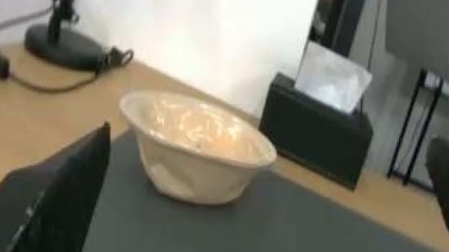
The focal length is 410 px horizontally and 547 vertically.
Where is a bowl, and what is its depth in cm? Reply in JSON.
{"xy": [203, 155], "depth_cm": 47.0}
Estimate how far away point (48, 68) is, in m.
0.732
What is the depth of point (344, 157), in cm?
75.4
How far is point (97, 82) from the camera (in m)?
0.755
